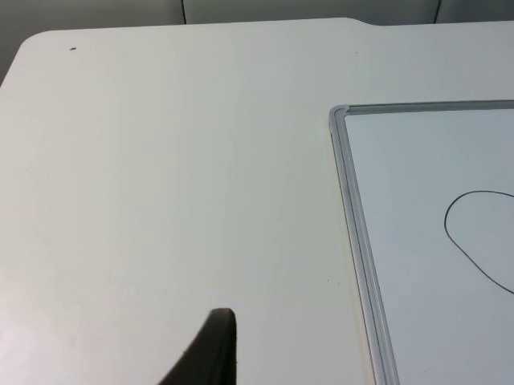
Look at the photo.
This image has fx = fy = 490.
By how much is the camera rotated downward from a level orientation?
~47°
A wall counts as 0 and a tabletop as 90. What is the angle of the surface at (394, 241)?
~89°
